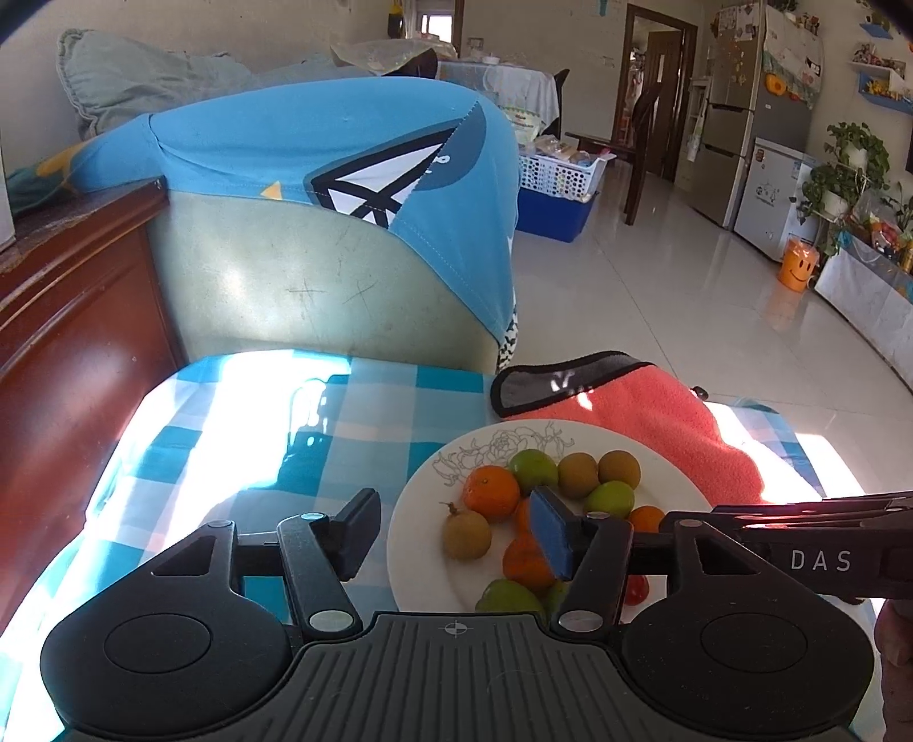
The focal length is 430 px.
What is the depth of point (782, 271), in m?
1.73
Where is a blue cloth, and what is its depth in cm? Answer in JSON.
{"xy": [319, 154], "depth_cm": 25.8}
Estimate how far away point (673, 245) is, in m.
1.86
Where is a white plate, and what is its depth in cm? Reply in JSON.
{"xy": [411, 502], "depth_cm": 23.9}
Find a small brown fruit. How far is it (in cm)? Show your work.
Location: (467, 533)
Endpoints: (441, 535), (492, 535)
Apparent span = 492 - 441 = 51 px
Real span ≈ 2.7 cm
Depth = focal length * real span / apparent span = 430 * 2.7 / 51 = 22.8 cm
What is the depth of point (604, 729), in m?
0.04
